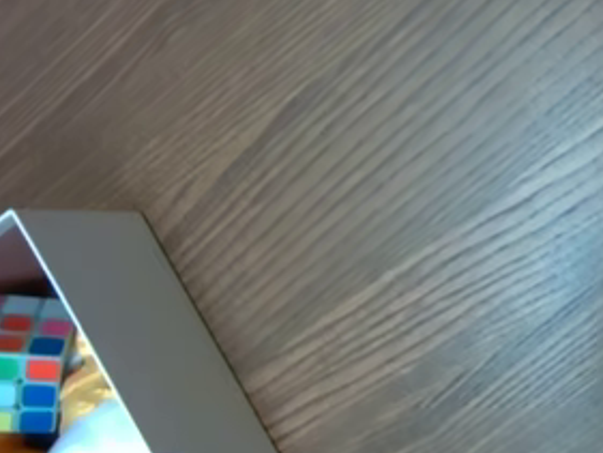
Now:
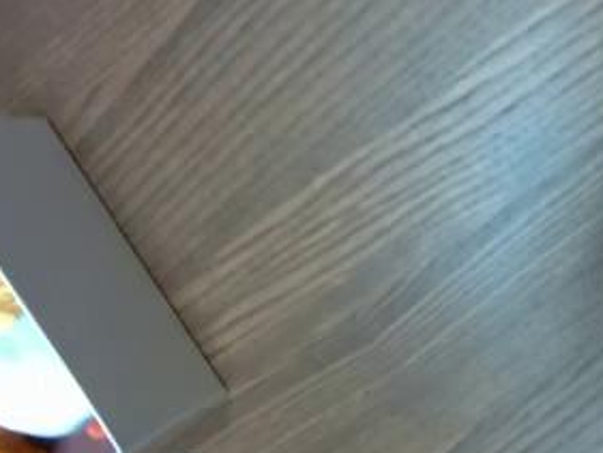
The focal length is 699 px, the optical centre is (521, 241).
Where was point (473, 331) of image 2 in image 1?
[532, 424]
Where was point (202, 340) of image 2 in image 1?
[270, 424]
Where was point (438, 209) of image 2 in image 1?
[501, 304]
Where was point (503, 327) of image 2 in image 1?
[561, 421]
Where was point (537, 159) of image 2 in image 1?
[597, 259]
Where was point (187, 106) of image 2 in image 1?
[269, 203]
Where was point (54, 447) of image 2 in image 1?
out of view
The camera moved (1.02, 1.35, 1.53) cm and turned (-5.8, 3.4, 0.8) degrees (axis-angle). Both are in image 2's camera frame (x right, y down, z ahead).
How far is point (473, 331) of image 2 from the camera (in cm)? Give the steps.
Same point in image 1: (532, 424)
Lens distortion: small
Corrected for the turn = (532, 424) rotated by (5.8, -3.4, -0.8) degrees = (493, 350)
Shift in x = 493 - 473 = 20 px
Pixels from centre = 493 - 521 = -28 px
Depth = (focal length × move right - pixels from centre × move ahead) / shift = (699 × 1.02 - (-28) × 1.53) / 20 = (712.98 - (-42.84)) / 20 = 755.82 / 20 = 37.8 cm
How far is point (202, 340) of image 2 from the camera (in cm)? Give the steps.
Same point in image 1: (270, 424)
Lens distortion: small
Corrected for the turn = (270, 424) rotated by (5.8, -3.4, -0.8) degrees = (230, 357)
Shift in x = 230 - 202 = 28 px
Pixels from centre = 230 - 521 = -291 px
Depth = (focal length × move right - pixels from centre × move ahead) / shift = (699 × 1.02 - (-291) × 1.53) / 28 = (712.98 - (-445.23)) / 28 = 1158.21 / 28 = 41.4 cm
